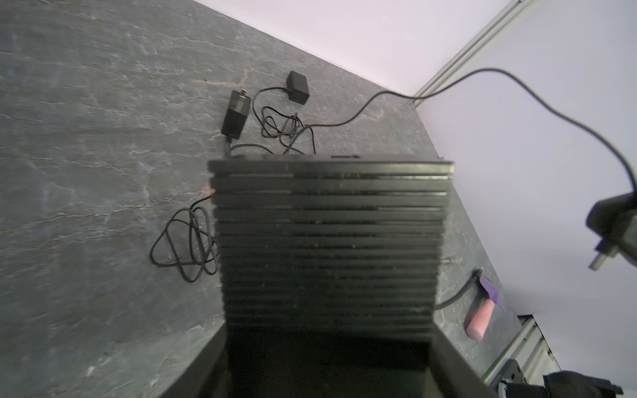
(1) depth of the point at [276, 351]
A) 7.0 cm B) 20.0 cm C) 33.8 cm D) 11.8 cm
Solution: A
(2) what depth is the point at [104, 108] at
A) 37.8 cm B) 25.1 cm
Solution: B
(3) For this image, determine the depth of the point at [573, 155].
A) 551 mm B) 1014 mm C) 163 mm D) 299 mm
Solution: A
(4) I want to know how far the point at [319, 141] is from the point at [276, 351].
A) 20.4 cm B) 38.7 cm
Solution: B
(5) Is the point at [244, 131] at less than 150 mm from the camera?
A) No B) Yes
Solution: A
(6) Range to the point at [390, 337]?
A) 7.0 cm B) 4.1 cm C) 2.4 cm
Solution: A
